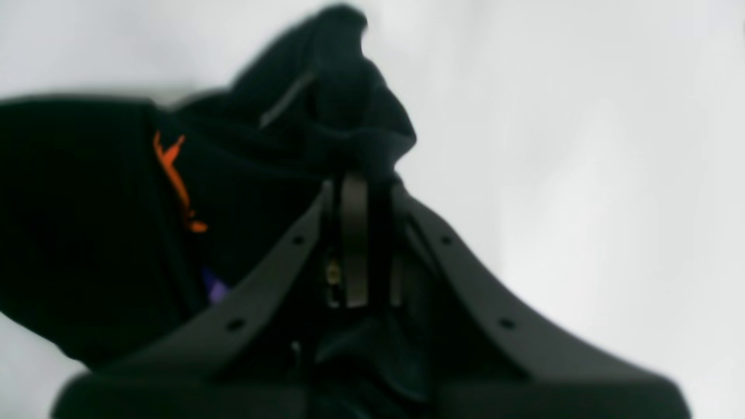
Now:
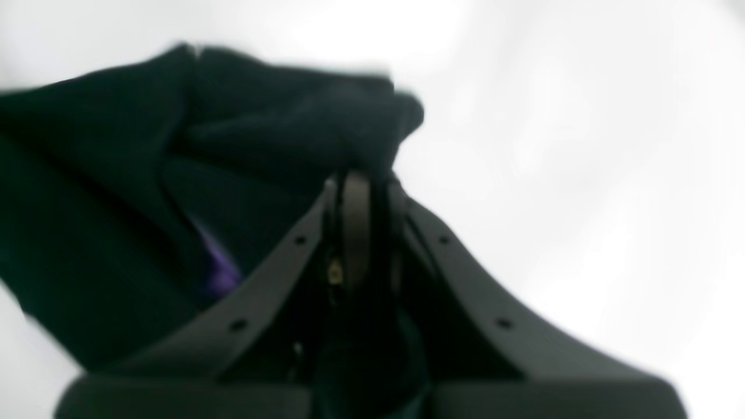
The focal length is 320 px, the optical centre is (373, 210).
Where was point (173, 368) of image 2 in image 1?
on the gripper
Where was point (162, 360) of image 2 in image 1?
on the gripper
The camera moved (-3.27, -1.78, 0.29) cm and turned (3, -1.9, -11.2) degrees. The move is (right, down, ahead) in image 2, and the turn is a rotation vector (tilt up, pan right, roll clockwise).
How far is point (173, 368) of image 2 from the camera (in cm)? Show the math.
Same point in image 1: it moves with the camera, so can't triangulate
Depth by eye ~ 4.6 cm
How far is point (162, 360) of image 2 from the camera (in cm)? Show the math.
Same point in image 1: it moves with the camera, so can't triangulate
Depth by eye ~ 4.8 cm
